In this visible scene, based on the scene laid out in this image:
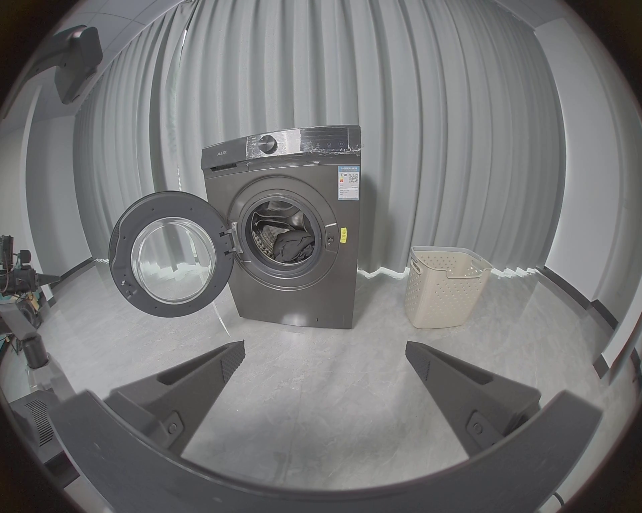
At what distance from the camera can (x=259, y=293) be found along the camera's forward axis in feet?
2.48

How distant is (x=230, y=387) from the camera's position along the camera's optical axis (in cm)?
51.4

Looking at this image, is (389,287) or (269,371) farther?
(389,287)

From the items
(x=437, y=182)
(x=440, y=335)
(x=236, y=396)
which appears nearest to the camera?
(x=236, y=396)

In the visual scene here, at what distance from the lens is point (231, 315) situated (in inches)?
35.11

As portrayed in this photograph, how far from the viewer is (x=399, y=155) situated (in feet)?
3.10

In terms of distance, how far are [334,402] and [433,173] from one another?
1.33 metres

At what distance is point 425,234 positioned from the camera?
3.659 feet

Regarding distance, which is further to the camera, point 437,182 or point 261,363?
point 437,182

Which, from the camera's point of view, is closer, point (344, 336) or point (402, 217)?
point (344, 336)

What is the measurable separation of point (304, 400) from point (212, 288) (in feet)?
1.77

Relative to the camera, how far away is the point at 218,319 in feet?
2.80

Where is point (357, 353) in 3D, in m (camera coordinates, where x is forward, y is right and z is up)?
(0.673, 0.153, -0.416)

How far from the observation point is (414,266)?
2.489 ft

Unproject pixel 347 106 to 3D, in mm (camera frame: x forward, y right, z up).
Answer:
(813, 151, 880)

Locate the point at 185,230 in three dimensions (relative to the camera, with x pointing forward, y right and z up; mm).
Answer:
(491, -461, 86)

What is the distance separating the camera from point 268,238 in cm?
93.7

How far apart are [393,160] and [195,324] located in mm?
1541

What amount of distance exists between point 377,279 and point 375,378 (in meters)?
0.74

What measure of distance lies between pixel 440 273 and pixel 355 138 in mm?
587

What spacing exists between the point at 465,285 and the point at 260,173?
0.94 m

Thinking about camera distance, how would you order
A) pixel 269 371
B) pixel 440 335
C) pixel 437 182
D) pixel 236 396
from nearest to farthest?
pixel 236 396, pixel 269 371, pixel 440 335, pixel 437 182

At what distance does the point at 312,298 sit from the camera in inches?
28.63
